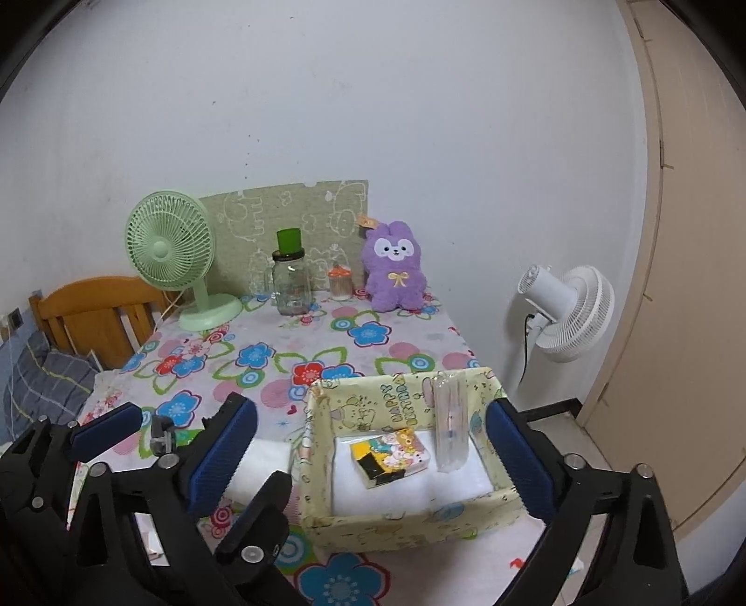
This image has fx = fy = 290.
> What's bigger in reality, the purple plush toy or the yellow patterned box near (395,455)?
The purple plush toy.
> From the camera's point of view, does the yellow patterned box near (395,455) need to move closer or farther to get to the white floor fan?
Farther.
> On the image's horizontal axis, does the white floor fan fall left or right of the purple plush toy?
Right.
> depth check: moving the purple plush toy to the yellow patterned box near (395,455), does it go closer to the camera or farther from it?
Closer.
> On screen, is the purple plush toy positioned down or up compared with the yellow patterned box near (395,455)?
Up.
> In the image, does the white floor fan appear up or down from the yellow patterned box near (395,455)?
Up.
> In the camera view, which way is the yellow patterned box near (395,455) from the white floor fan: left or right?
Left.
